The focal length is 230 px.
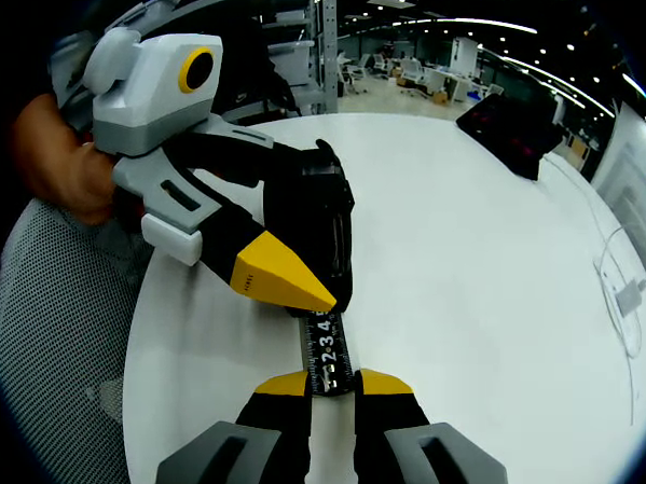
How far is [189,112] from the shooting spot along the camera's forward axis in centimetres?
11.9

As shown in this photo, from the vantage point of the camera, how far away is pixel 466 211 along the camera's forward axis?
209 mm

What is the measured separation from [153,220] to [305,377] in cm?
10.4

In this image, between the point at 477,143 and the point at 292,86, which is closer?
the point at 477,143

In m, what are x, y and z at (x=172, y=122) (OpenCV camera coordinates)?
(-0.097, -0.078, 0.108)

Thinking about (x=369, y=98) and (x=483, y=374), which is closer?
(x=483, y=374)

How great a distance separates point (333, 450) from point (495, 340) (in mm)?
136

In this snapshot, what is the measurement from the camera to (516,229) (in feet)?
0.628

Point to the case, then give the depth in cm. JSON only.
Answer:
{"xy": [310, 220], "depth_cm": 12.4}

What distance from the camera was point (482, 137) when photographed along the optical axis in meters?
0.339

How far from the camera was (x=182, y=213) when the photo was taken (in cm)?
9.7

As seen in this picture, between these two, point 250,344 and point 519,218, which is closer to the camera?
point 250,344

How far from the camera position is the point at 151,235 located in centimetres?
9.3

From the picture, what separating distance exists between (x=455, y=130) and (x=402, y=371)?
1.538 feet

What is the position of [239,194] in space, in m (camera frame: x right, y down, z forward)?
(-0.101, -0.058, 0.261)

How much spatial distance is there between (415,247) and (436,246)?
0.065 ft

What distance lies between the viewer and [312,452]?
89mm

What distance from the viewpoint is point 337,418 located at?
104mm

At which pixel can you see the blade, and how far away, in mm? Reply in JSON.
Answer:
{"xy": [328, 346], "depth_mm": 126}
